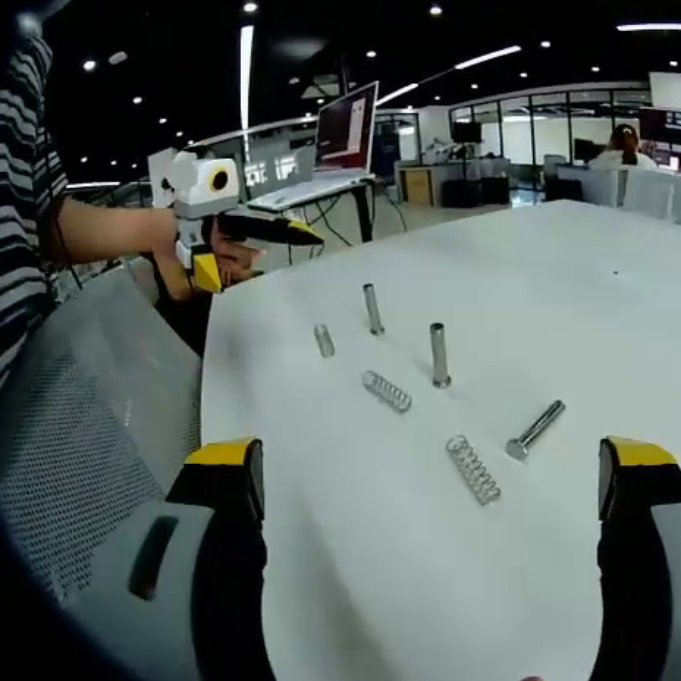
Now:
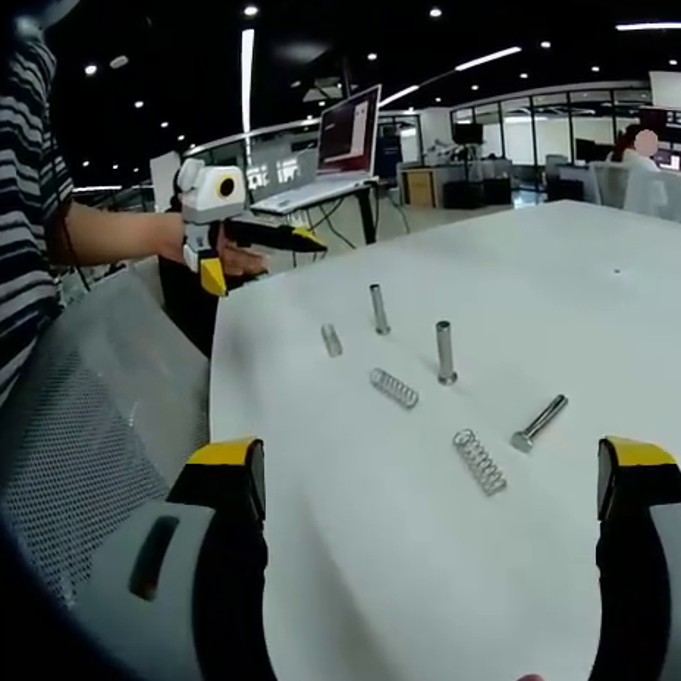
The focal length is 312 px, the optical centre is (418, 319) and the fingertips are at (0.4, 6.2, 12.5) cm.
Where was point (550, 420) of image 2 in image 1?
[546, 427]
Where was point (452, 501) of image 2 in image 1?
[446, 507]
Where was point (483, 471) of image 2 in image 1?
[477, 479]
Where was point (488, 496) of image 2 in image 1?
[481, 505]
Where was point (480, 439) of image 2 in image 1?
[474, 446]
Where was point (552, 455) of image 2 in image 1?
[549, 462]
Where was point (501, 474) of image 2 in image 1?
[495, 483]
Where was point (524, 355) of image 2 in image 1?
[520, 360]
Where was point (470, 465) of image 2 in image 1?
[463, 473]
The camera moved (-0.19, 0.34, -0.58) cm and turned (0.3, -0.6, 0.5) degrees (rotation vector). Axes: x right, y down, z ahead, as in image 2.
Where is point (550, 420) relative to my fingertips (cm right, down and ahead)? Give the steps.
Same point in image 1: (546, 427)
Lens distortion: too large to triangulate
Depth ~ 22.4 cm
Right of the camera ~ 10.5 cm
Down from the camera ~ 8.1 cm
Offset = (right, down, depth) - fingertips = (10.5, 8.1, 22.4) - (0.4, 6.2, 12.5) = (10.1, 1.9, 9.9) cm
Between the fingers? no
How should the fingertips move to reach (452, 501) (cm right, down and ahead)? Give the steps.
Same point in image 1: (446, 507)
Lens distortion: too large to triangulate
Depth ~ 17.4 cm
Right of the camera ~ 2.2 cm
Down from the camera ~ 11.6 cm
Offset = (right, down, depth) - fingertips = (2.2, 11.6, 17.4) - (0.4, 6.2, 12.5) = (1.8, 5.4, 4.9) cm
Between the fingers? no
